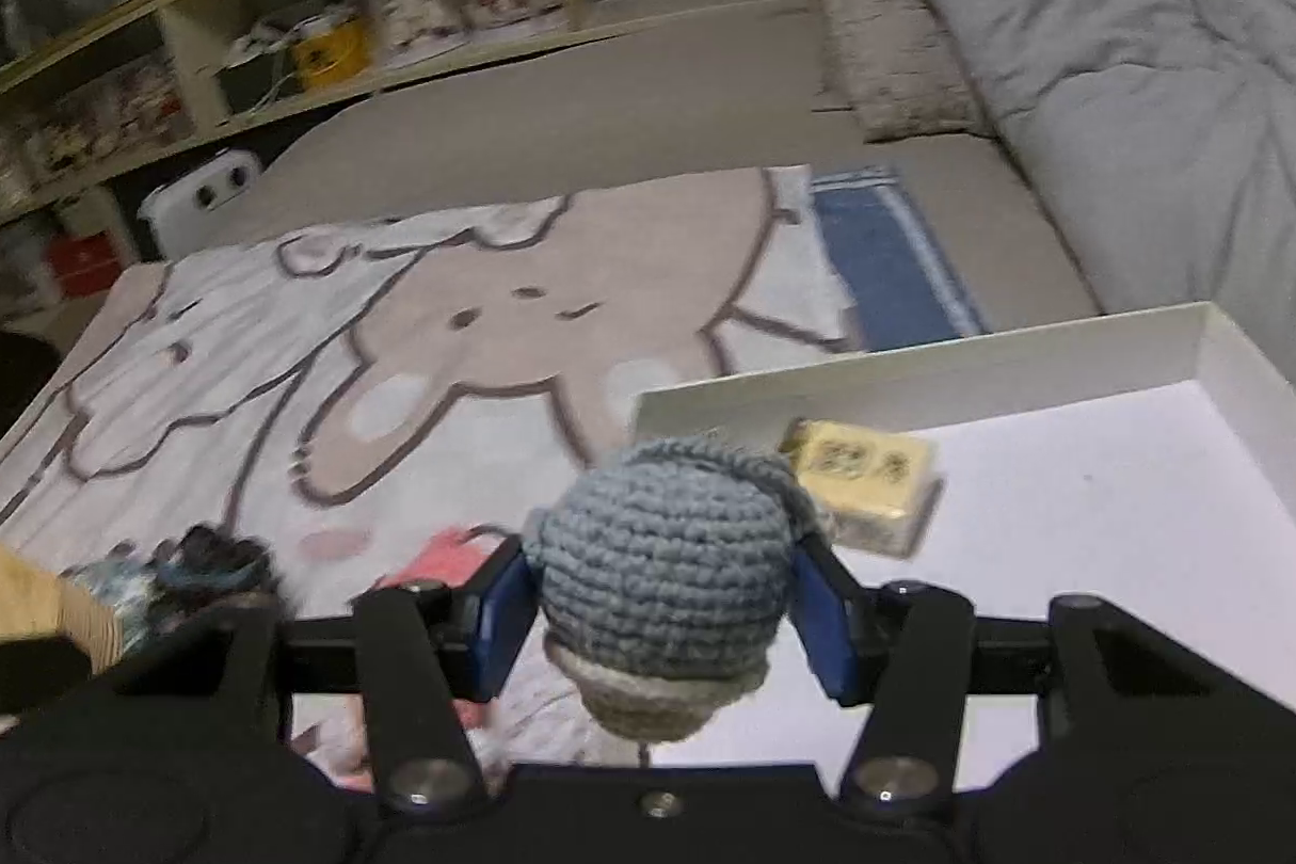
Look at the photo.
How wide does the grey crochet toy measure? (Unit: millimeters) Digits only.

48

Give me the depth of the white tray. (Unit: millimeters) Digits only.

336

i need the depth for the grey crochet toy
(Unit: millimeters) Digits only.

113

